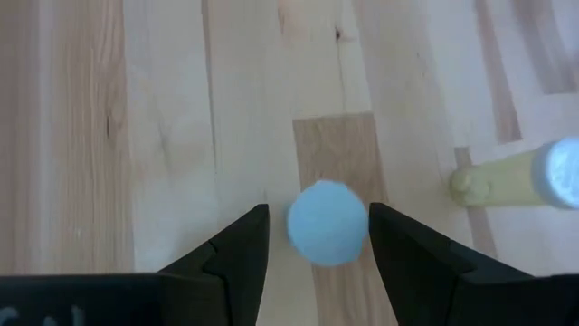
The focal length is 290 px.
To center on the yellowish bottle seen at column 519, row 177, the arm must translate right.
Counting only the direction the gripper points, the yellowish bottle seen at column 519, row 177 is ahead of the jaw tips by 1.3 cm.
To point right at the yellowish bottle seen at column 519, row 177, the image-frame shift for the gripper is up.
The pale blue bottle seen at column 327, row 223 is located 1.6 cm from the end effector's fingertips.
